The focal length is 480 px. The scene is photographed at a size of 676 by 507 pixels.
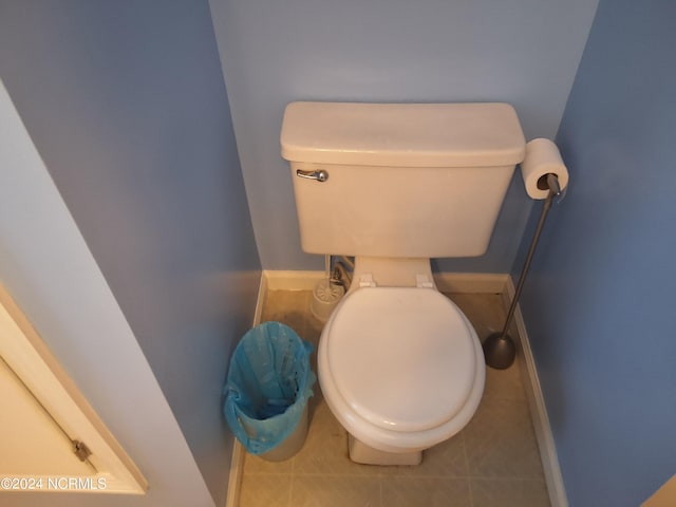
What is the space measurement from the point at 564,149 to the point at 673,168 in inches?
16.3

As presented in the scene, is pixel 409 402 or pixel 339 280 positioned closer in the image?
pixel 409 402

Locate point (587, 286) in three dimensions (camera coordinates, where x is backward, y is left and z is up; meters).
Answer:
(-1.11, -0.57, -0.08)

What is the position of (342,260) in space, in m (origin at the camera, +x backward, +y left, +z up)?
(-1.61, -0.02, -0.02)

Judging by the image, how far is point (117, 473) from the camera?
1005 mm

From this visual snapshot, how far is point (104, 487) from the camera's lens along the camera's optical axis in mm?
1029

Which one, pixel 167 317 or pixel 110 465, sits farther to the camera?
pixel 110 465

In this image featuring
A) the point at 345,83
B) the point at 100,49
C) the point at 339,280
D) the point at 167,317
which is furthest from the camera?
the point at 339,280

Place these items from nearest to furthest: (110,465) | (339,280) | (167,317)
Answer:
(167,317) → (110,465) → (339,280)

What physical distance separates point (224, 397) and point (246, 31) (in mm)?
866

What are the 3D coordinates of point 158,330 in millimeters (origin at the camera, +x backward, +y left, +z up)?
(-790, 292, -125)

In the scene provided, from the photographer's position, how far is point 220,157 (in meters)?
1.17

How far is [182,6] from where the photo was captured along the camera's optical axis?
0.90 meters

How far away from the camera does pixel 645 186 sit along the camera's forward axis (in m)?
0.89

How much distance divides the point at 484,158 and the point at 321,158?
0.36 m

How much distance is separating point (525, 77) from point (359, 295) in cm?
65

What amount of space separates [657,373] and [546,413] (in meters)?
0.55

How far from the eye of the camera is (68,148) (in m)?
0.54

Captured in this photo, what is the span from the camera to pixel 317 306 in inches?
64.6

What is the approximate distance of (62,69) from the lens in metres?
0.53

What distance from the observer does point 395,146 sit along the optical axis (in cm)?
106

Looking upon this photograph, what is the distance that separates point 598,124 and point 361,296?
655 millimetres

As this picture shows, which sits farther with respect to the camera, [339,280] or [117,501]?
[339,280]
